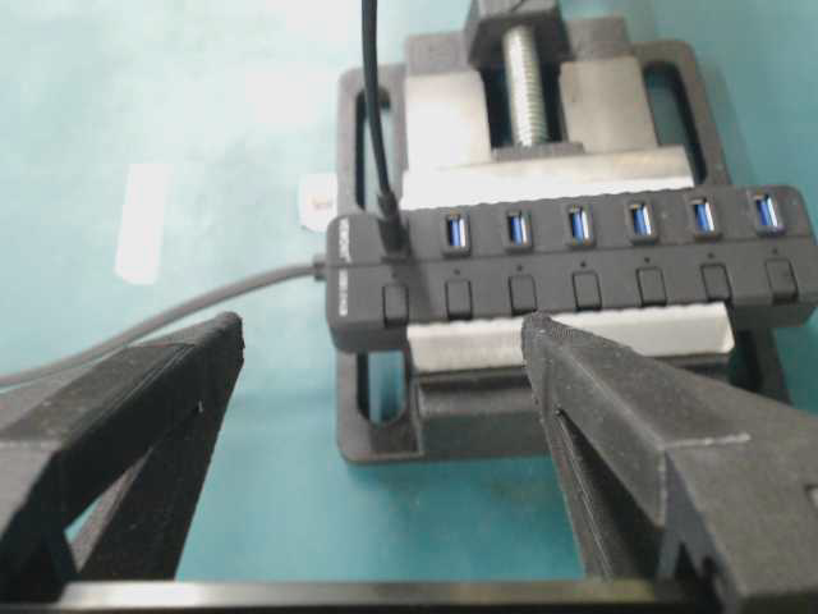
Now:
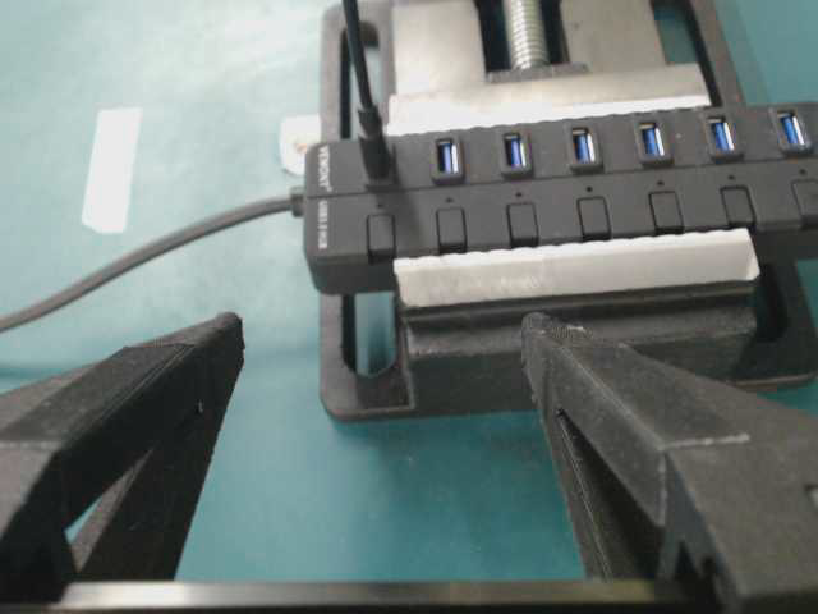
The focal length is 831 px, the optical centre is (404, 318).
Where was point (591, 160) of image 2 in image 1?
[584, 237]
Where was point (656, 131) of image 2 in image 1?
[644, 210]
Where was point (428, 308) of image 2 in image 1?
[438, 372]
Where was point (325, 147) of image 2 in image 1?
[345, 219]
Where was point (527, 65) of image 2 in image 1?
[528, 142]
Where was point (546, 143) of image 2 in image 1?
[545, 220]
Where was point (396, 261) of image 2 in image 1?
[409, 327]
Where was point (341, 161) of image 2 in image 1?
[360, 234]
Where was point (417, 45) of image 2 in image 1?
[427, 117]
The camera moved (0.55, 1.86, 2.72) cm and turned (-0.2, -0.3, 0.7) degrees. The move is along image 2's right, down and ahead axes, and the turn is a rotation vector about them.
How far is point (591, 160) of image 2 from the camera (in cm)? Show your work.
Same point in image 1: (584, 237)
Lens distortion: small
Corrected for the turn = (584, 237) rotated by (0.2, 0.3, -0.7) degrees = (588, 232)
Parallax in y = 232 - 160 = 72 px
Pixels from centre = 232 - 318 = -86 px
Depth = (focal length × move down - pixels from centre × move ahead) / parallax = (831 × 1.86 - (-86) × 2.72) / 72 = (1545.66 - (-233.92)) / 72 = 1779.58 / 72 = 24.7 cm
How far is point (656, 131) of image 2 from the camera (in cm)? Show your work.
Same point in image 1: (644, 210)
Lens distortion: small
Corrected for the turn = (644, 210) rotated by (0.2, 0.3, -0.7) degrees = (647, 204)
Parallax in y = 204 - 131 = 73 px
Pixels from centre = 204 - 318 = -114 px
Depth = (focal length × move down - pixels from centre × move ahead) / parallax = (831 × 1.86 - (-114) × 2.72) / 73 = (1545.66 - (-310.08)) / 73 = 1855.74 / 73 = 25.4 cm
